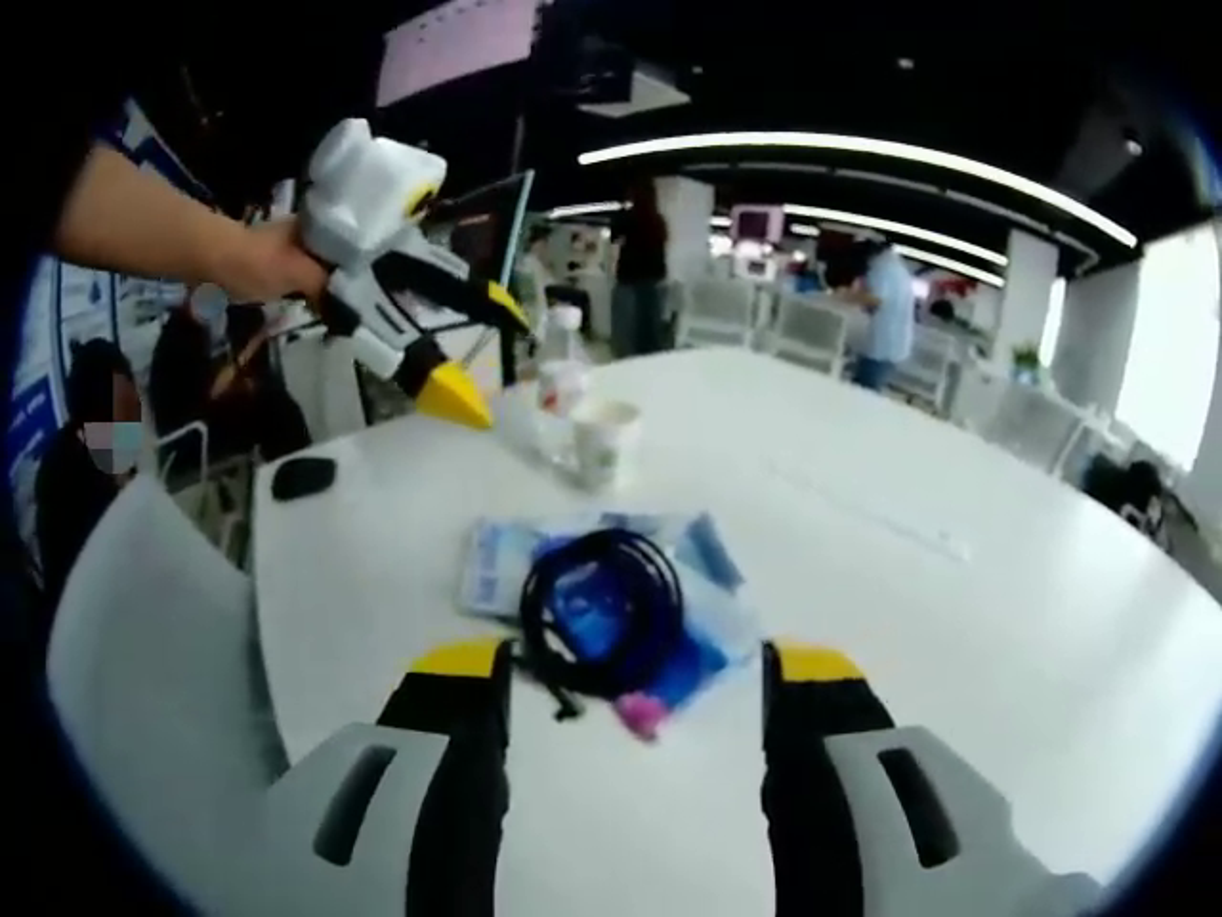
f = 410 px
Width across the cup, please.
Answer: 6.4 cm
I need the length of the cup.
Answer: 9.7 cm
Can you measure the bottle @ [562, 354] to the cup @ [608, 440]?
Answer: 11.5 cm
